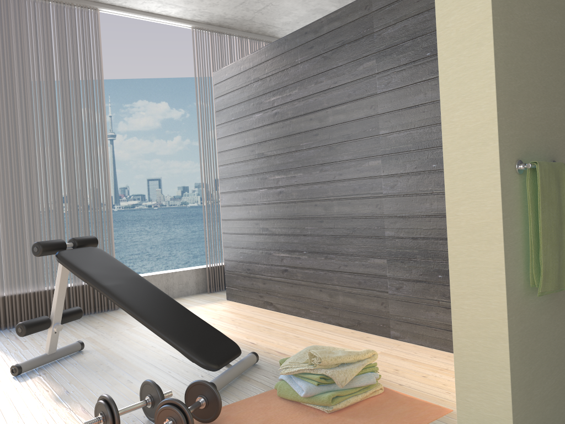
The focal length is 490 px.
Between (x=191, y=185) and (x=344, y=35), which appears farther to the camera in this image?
(x=191, y=185)

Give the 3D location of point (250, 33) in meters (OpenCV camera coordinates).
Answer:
(-0.35, -1.95, 5.36)

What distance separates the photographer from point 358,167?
10.4 feet

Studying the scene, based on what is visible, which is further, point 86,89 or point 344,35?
point 86,89

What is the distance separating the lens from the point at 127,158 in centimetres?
3276

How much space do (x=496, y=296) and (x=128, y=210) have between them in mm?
33124

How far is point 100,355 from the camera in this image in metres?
3.06

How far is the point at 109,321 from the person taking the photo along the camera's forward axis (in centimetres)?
400

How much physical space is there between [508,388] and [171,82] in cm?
3390

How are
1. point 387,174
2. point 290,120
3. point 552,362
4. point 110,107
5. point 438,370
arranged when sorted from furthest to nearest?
point 110,107 → point 290,120 → point 387,174 → point 438,370 → point 552,362

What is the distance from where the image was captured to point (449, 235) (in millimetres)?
1666

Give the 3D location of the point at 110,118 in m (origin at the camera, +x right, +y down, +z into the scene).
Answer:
(-11.45, -6.19, 32.59)

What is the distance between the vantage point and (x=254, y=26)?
17.0 feet

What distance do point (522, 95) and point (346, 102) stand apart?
1.71 m

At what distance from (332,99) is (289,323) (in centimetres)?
162

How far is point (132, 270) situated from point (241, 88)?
6.58 feet

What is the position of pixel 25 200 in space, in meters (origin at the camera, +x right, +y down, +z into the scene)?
(-2.11, -0.09, 4.02)

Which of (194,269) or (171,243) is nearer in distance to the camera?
(194,269)

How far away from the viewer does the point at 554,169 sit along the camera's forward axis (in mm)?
1601

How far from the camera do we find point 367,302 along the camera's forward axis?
3.18m

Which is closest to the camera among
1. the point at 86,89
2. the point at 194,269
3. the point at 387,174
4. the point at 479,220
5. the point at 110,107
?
the point at 479,220

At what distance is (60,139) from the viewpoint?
4.19 metres

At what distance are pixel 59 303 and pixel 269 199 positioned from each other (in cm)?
175
